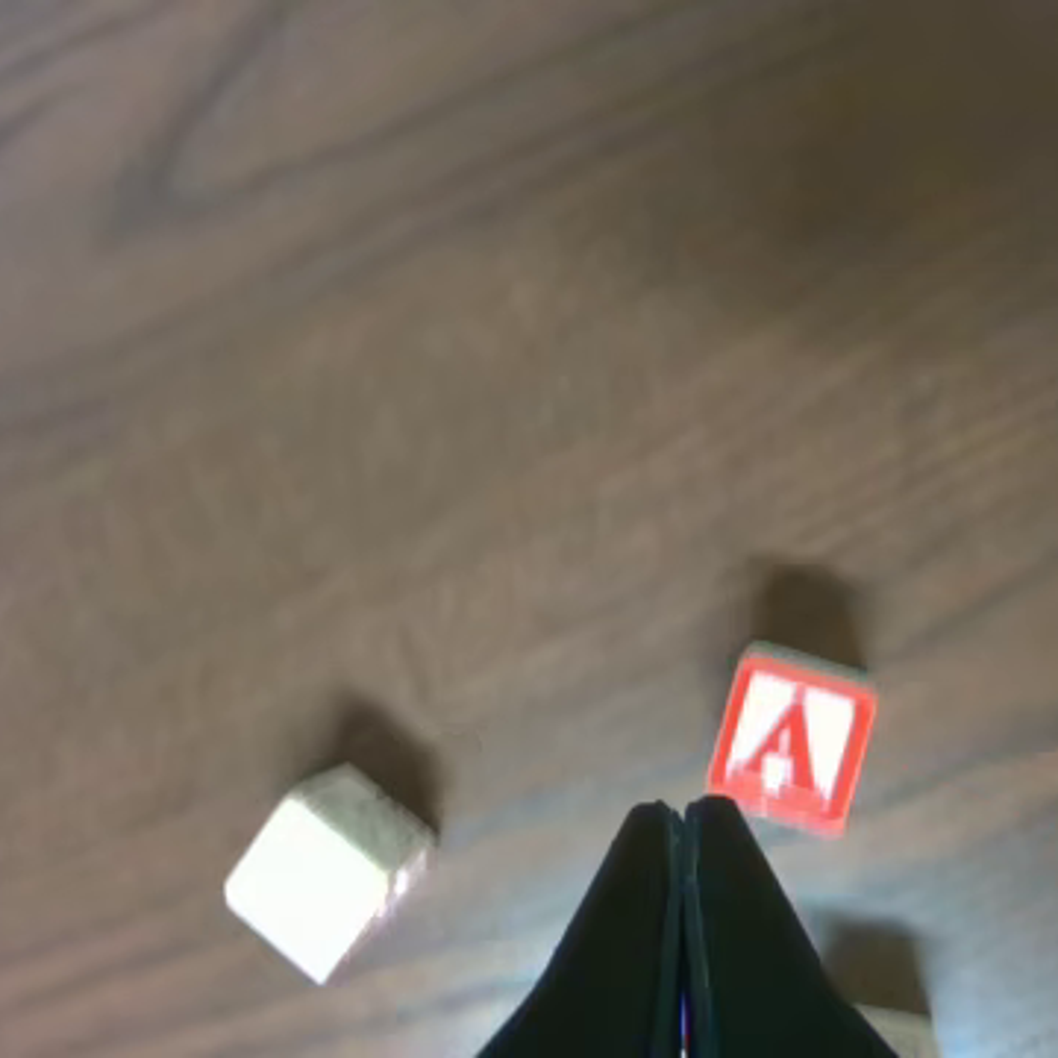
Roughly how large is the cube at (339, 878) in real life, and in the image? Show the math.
Actual span ≈ 3.5 cm
Edge pixels: (268, 817), (384, 916)
Apparent span = sqrt((384 - 268)^2 + (916 - 817)^2) = 153 px
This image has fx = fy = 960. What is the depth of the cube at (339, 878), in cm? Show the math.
Distance from the camera = focal length * actual span / apparent span = 960 * 3.5 / 153 = 22.0 cm
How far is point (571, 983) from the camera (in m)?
0.06
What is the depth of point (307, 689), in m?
0.25
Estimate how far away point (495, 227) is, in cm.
24.5
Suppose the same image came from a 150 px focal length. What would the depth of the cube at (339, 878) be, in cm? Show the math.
Distance from the camera = focal length * actual span / apparent span = 150 * 3.5 / 153 = 3.4 cm
